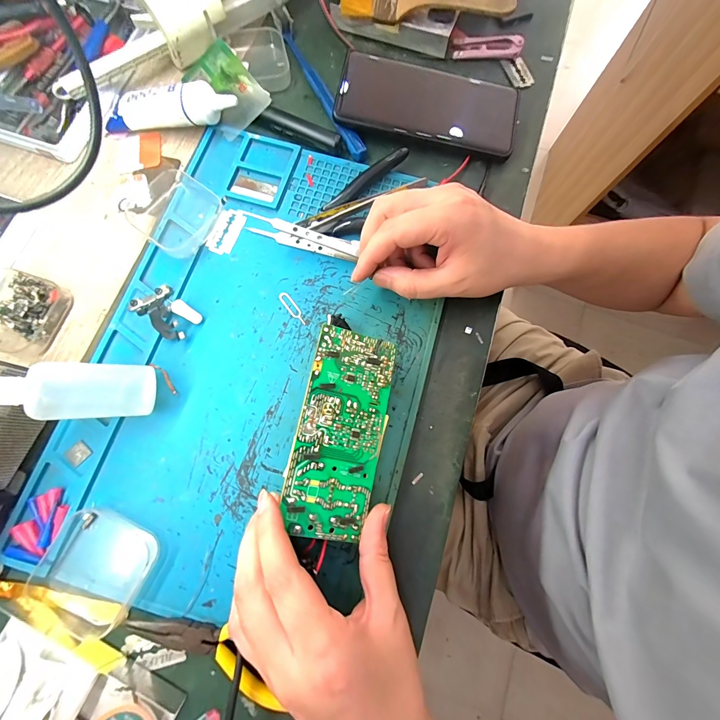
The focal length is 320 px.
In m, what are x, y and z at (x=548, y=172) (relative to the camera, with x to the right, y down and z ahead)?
(0.659, -0.656, 1.134)

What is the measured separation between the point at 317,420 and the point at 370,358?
0.056 m

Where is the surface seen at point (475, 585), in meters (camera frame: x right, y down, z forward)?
(0.139, 0.270, 0.388)

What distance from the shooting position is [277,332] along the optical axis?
26.0 cm

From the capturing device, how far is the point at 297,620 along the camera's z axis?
0.515ft

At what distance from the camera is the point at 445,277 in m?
0.227

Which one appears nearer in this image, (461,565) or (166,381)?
(166,381)

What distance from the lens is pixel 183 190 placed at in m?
0.281

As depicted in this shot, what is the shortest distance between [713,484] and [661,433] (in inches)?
1.94

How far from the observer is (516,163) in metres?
0.299

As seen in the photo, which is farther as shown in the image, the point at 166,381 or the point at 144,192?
the point at 144,192

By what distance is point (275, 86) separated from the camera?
0.321 meters

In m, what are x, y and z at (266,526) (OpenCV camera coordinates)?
(-0.052, 0.093, 0.182)

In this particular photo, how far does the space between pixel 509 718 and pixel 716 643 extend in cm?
102.0

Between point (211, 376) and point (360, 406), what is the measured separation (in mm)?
121

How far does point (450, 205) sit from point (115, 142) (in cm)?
32.3

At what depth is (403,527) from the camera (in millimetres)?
230

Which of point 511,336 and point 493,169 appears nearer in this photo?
point 493,169

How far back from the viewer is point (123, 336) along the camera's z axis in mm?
252

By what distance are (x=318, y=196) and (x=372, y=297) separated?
108 mm

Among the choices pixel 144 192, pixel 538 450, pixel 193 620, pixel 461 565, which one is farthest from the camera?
pixel 461 565

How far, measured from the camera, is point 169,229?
10.80 inches

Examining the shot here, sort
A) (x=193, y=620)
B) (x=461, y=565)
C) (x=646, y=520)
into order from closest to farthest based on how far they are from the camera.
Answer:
(x=193, y=620) → (x=646, y=520) → (x=461, y=565)
